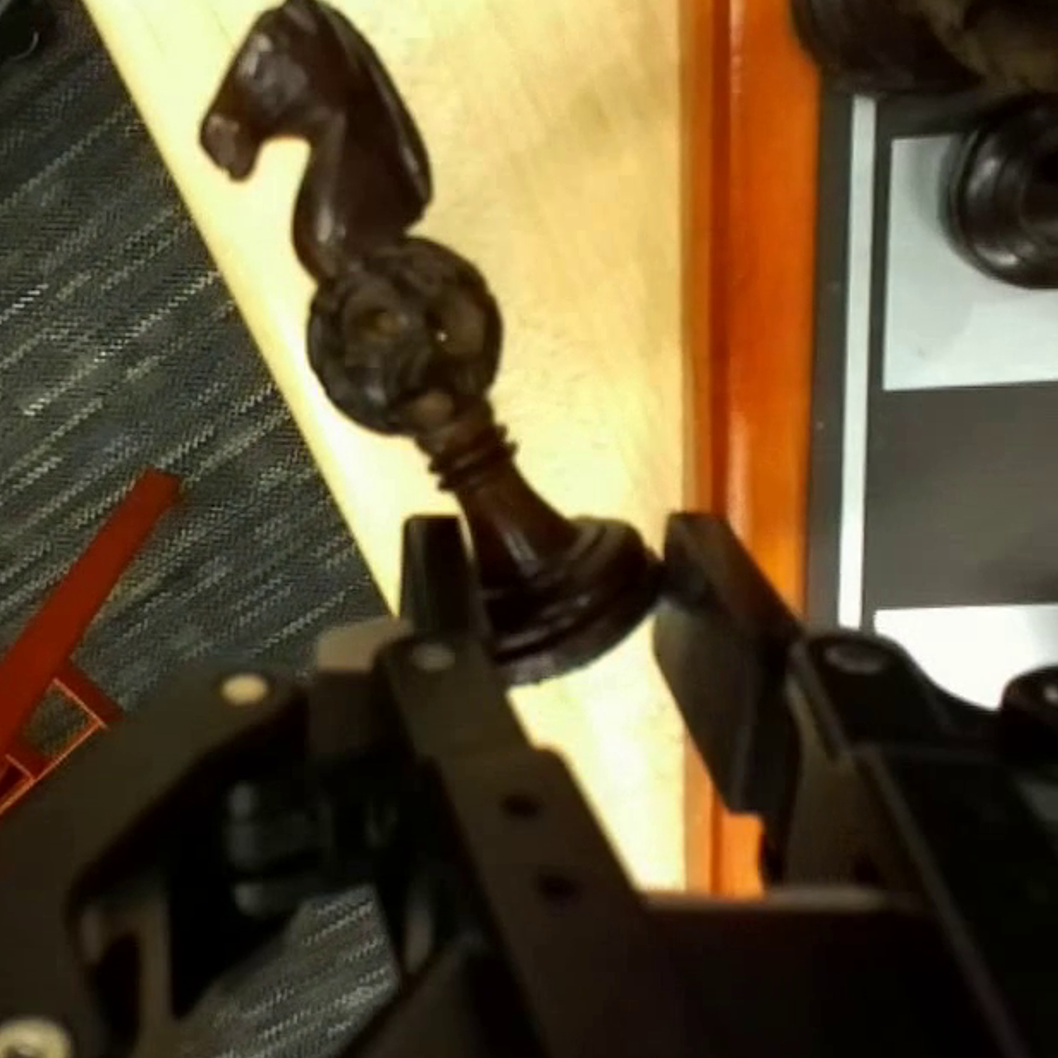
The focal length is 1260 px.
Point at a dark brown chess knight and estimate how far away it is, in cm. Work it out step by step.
Pixel: (402, 315)
Endpoints: (248, 37), (590, 657)
Span in pixels = √((590 − 248)² + (657 − 37)²) = 708 px
Actual span ≈ 8.6 cm
Depth = focal length × actual span ÷ span in pixels = 1260 × 8.6 ÷ 708 = 15.3 cm
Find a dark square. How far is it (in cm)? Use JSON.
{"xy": [998, 461], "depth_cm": 21.5}
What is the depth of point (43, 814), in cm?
10.0
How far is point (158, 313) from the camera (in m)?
1.25
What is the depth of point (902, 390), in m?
0.21
